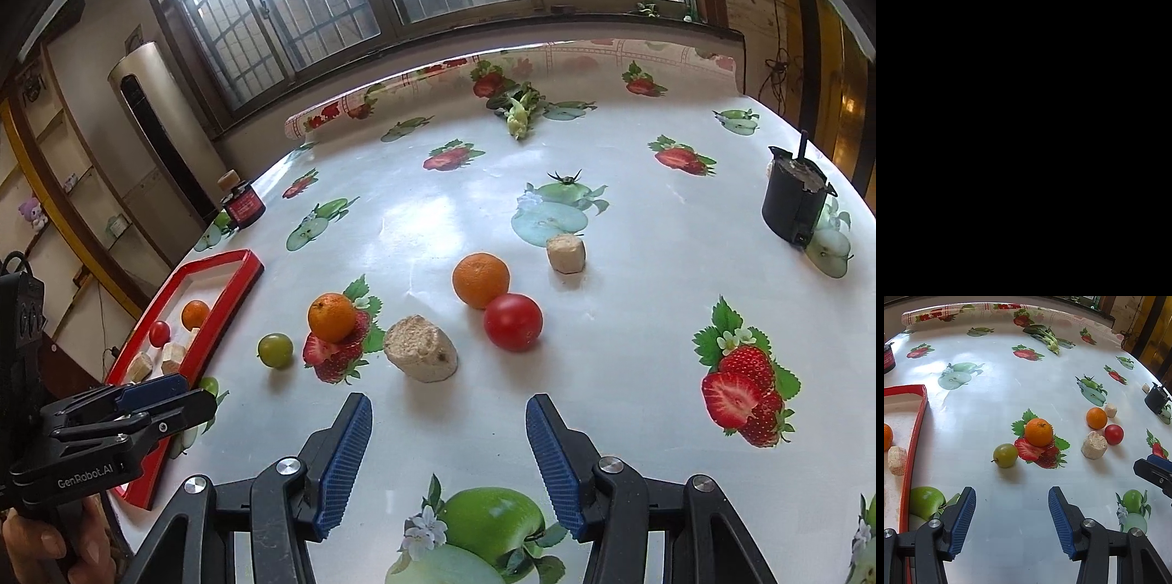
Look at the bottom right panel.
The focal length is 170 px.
**How far should the jaws open to grab the green grape @ (1005, 455) in cm? Digits only.**
2.8

**Q: distance between the red tray @ (913, 442) and the green grape @ (1005, 455) in cm? Digits only.**
10.5

**what is distance of the red tray @ (913, 442) to the camera
Measure in cm. Digits only.**
16.8

